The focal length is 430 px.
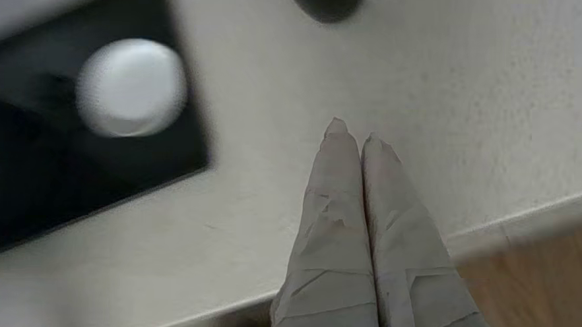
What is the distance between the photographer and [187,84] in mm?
424

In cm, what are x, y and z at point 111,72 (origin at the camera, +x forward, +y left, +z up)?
(43.4, 17.3, 8.8)

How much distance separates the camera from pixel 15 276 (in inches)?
16.49

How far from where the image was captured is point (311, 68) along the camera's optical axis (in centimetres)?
39.7

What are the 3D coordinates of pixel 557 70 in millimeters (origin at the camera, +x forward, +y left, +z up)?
(348, -226, 79)

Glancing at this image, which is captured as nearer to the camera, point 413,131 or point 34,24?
point 413,131

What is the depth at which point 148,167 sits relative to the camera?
0.412 m

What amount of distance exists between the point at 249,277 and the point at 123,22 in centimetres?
29.2

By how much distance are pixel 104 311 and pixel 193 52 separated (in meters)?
0.256

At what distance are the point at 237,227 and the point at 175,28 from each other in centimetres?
21.3

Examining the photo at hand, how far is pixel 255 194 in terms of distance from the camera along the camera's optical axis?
0.382 meters

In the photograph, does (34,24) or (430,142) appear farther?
(34,24)

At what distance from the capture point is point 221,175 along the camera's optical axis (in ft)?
1.289

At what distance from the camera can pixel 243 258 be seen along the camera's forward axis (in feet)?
1.231

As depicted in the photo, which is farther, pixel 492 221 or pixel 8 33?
pixel 8 33

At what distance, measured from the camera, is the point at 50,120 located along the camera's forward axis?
44.7 cm

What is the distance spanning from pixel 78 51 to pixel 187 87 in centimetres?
13.2

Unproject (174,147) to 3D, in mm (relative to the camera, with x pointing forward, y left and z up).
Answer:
(411, 108, 14)

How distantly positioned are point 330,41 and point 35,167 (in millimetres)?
303

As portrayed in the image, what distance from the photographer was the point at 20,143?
42.4 cm

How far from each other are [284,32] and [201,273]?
235 millimetres
